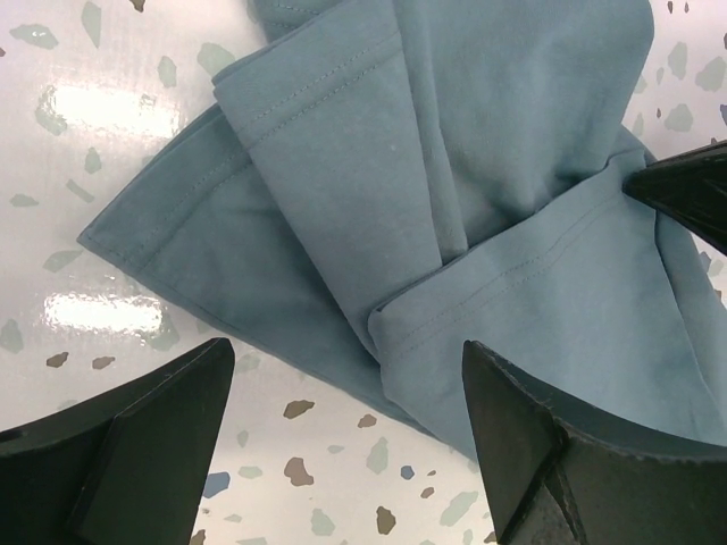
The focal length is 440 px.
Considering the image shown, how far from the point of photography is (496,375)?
109mm

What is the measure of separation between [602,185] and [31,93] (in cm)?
25.1

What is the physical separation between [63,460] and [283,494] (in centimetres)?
18.0

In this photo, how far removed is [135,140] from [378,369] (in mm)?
144

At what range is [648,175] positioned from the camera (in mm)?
219

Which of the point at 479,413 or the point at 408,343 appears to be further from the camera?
the point at 408,343

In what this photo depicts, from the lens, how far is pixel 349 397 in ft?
0.740

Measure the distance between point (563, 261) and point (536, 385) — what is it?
5.12 inches

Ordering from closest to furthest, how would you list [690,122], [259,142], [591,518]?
[591,518] → [259,142] → [690,122]

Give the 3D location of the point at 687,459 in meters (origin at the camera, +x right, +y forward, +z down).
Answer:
(0.033, 0.045, 0.019)

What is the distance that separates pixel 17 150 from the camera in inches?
6.39

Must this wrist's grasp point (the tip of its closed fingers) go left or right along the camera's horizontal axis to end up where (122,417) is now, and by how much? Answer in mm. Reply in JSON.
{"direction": "left", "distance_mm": 38}

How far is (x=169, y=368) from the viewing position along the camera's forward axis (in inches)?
4.39

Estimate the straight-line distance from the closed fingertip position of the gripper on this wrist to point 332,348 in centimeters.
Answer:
5.8

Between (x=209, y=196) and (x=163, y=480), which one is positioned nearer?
(x=163, y=480)

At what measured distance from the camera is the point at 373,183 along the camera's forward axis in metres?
0.174

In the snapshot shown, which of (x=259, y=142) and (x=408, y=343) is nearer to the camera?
(x=259, y=142)

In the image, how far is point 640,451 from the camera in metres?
0.060

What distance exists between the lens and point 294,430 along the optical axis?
219mm

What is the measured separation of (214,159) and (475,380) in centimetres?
13.3

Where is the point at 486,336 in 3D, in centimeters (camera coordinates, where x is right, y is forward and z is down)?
(5.4, 20.4, 2.8)

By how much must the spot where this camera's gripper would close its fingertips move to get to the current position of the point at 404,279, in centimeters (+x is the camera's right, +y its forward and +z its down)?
(2.3, 3.9, -2.3)

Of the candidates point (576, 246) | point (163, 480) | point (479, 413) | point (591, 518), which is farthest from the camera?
point (576, 246)

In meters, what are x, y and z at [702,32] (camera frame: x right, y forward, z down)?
(0.188, 0.249, -0.139)

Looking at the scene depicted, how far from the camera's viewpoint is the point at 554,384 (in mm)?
221

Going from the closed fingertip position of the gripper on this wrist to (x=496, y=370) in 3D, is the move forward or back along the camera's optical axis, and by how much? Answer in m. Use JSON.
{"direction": "back", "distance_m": 0.037}

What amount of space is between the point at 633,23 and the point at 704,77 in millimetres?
114
